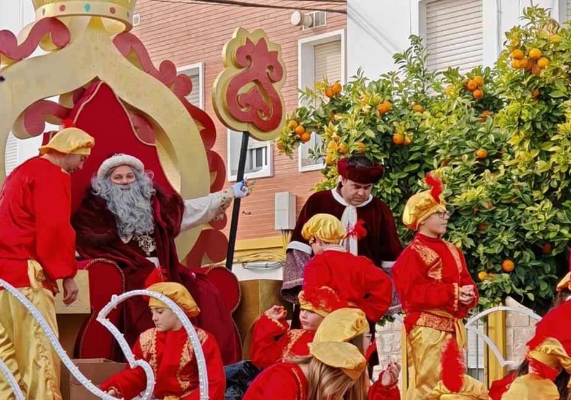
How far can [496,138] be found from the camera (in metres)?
7.81

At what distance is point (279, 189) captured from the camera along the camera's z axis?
1431cm

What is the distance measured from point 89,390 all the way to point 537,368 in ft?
6.94

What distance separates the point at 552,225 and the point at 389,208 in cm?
100

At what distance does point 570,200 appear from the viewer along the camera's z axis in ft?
23.6

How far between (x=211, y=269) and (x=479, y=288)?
5.26ft

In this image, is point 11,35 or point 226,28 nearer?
point 11,35

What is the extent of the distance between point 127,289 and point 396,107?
2.72 metres

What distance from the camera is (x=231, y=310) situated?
24.1ft

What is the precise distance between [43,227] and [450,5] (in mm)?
7966

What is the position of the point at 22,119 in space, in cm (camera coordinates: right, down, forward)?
(-153, -47, 710)

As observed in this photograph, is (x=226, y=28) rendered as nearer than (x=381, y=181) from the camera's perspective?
No

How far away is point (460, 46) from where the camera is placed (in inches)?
500

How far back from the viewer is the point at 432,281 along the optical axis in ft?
20.1

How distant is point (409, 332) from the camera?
20.5ft

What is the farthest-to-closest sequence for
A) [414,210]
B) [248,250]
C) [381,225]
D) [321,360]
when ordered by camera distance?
[248,250]
[381,225]
[414,210]
[321,360]

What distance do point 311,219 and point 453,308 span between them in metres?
0.90

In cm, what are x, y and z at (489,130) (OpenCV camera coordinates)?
(131, -44, 788)

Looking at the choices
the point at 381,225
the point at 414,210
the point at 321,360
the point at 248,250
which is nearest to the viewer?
the point at 321,360

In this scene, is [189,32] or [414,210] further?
[189,32]

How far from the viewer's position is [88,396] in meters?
5.98

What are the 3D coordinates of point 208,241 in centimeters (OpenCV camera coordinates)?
(-52, 28, 821)

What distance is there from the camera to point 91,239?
6884 mm
